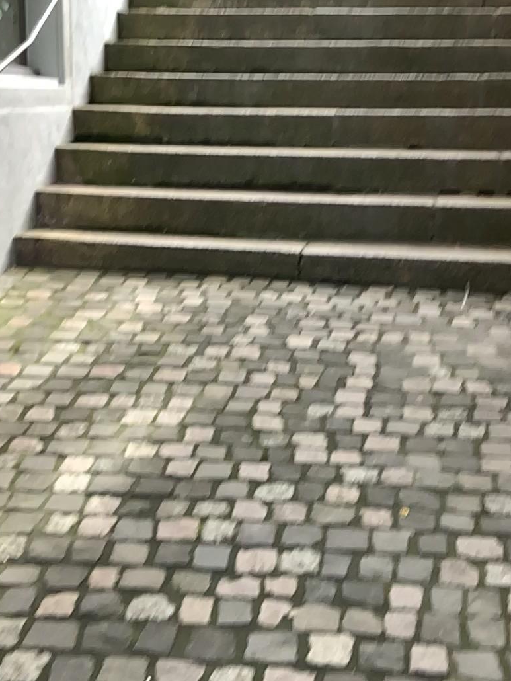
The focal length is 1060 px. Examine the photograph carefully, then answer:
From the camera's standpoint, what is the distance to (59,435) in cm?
302

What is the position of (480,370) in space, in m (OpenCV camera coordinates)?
(0.72, 0.10, 3.38)

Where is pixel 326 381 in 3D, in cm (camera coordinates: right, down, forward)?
(23, 13, 334)

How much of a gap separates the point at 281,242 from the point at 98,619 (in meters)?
2.58

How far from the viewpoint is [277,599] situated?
229 centimetres

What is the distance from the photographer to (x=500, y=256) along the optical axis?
4261 millimetres

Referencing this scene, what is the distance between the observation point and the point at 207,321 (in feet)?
12.6

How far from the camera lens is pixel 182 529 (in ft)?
8.37

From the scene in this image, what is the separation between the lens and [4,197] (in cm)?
437

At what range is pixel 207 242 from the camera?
457 cm

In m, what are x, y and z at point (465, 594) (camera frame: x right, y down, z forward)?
(0.46, 0.55, 2.29)

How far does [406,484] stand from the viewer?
2.72 meters

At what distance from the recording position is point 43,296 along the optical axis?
13.4 feet
